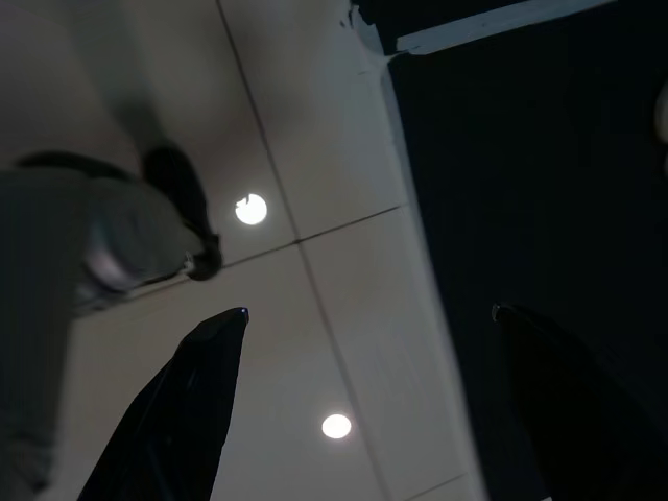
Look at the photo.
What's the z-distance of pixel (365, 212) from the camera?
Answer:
~61.6 centimetres
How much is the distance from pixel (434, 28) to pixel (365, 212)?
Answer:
~25.5 centimetres
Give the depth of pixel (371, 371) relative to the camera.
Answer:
~67.2 centimetres
